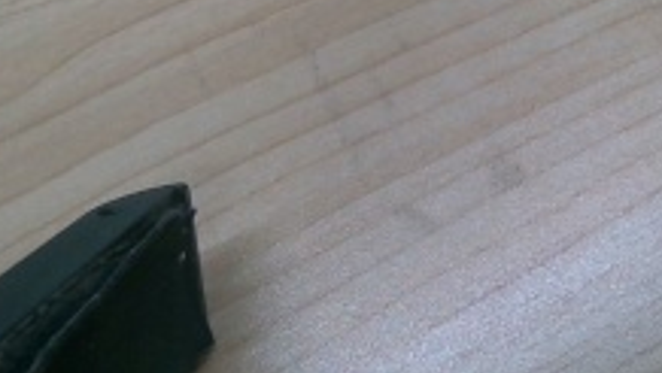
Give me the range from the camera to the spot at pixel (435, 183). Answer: 4 inches
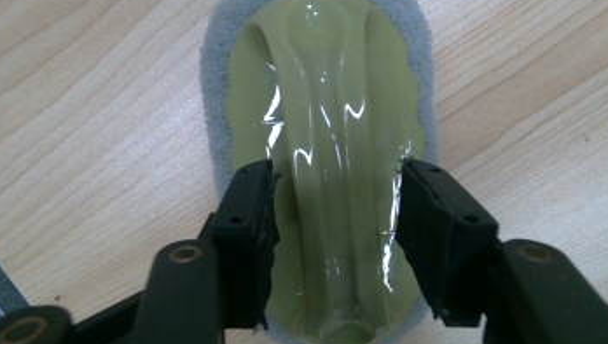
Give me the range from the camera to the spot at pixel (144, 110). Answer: 6 inches
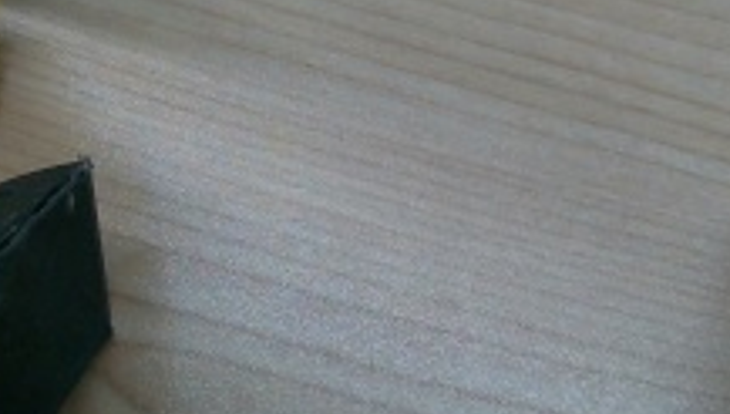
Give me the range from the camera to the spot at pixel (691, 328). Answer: 4 inches
